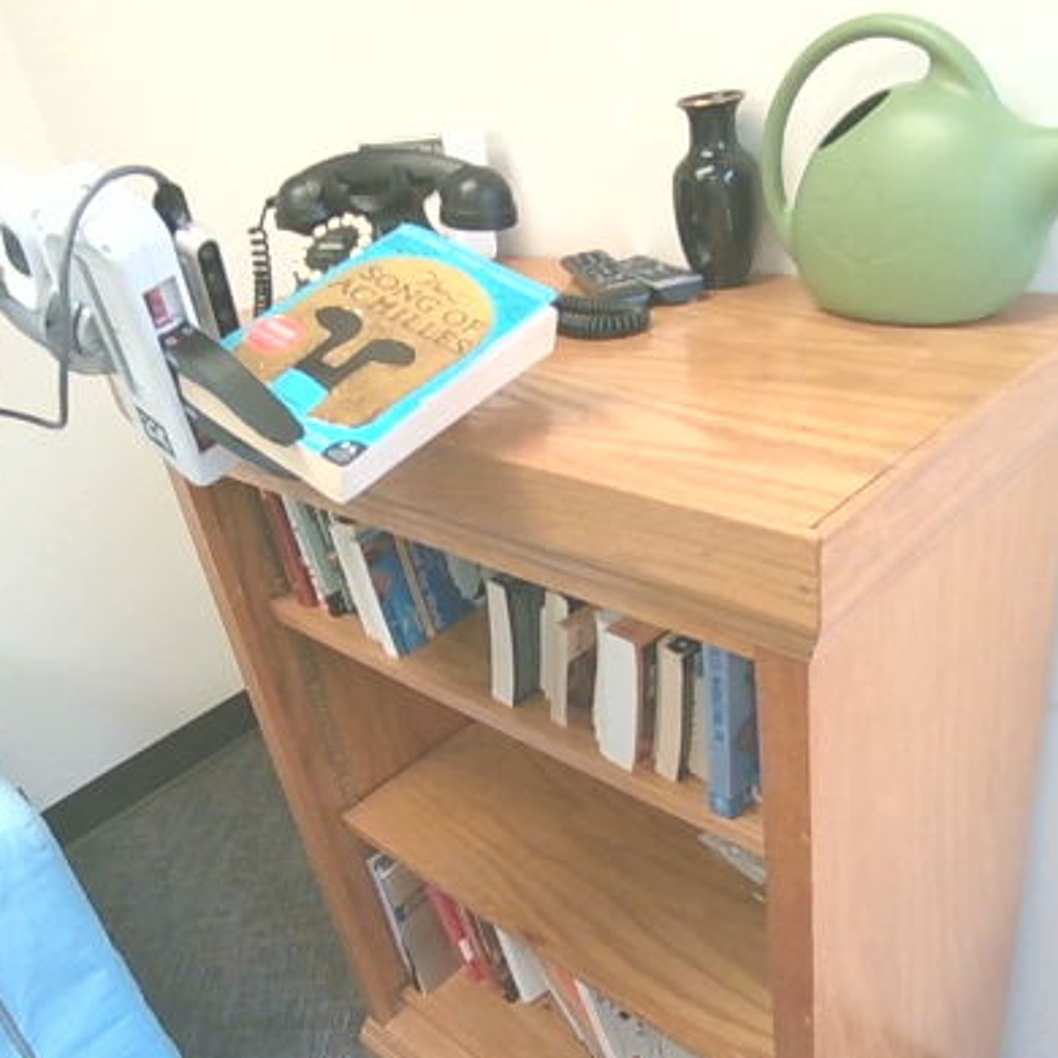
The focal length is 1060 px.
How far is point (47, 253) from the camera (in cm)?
59.3
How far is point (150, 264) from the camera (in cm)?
57.4
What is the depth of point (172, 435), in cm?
68.0
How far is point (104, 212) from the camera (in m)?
0.556
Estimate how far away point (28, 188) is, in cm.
58.7
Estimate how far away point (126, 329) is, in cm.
60.7
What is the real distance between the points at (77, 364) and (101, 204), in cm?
13.6
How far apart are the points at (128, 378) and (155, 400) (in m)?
0.035
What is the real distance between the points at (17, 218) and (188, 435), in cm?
15.0
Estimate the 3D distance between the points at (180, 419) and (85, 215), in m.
0.133
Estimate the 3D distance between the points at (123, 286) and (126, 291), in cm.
0.4
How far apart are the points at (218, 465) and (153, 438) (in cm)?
5.1
